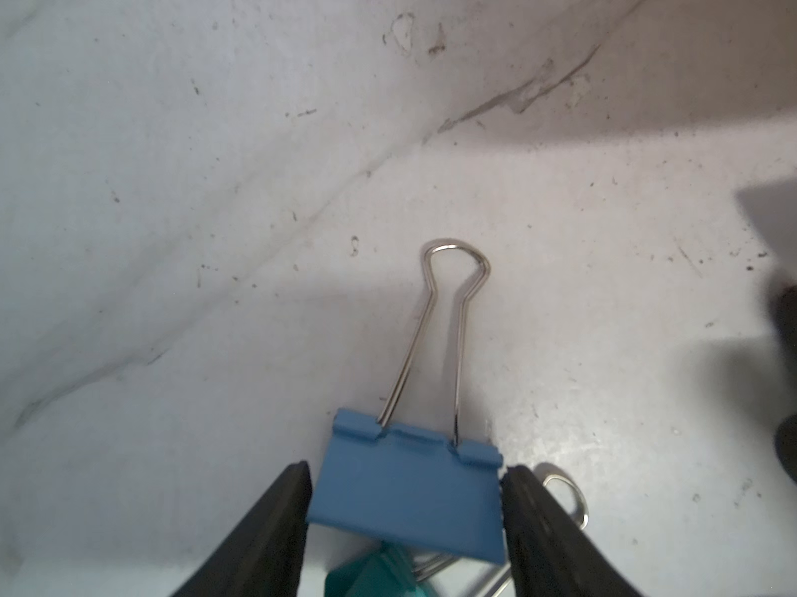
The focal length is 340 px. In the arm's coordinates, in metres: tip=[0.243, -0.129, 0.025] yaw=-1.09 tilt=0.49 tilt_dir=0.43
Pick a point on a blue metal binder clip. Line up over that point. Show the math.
Blue metal binder clip: at (408, 499)
Spot straight below the gripper: (412, 483)
Error right in the image ≈ -0.001 m
Error up in the image ≈ -0.002 m
Image right, in the arm's axes = (cos(yaw), sin(yaw)) = (cos(-1.09), sin(-1.09)) = (0.462, -0.887)
Image up, in the arm's axes = (-sin(yaw), cos(yaw)) = (0.887, 0.462)
Move = error right × image right + error up × image up = -0.001 × (0.462, -0.887) + (-0.002) × (0.887, 0.462) = (-0.002, 0.000) m
Target = tip + move = (0.243, -0.129) + (-0.002, 0.000) = (0.241, -0.129) m
Distance to move = √((-0.002)² + 0.000²) = 0.002 m
Lined up before moving (within 0.02 m)? 0.002 < 0.02, so yes
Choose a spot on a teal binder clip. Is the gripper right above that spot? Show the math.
Teal binder clip: at (375, 573)
Spot straight below the gripper: (412, 483)
Error right in the image ≈ -0.011 m
Error up in the image ≈ -0.025 m
Image right, in the arm's axes = (cos(yaw), sin(yaw)) = (cos(-1.09), sin(-1.09)) = (0.462, -0.887)
Image up, in the arm's axes = (-sin(yaw), cos(yaw)) = (0.887, 0.462)
Move = error right × image right + error up × image up = -0.011 × (0.462, -0.887) + (-0.025) × (0.887, 0.462) = (-0.027, -0.002) m
Target = tip + move = (0.243, -0.129) + (-0.027, -0.002) = (0.216, -0.131) m
Distance to move = √((-0.027)² + (-0.002)²) = 0.027 m
Lined up (within 0.02 m)? 0.027 ≥ 0.02, so no
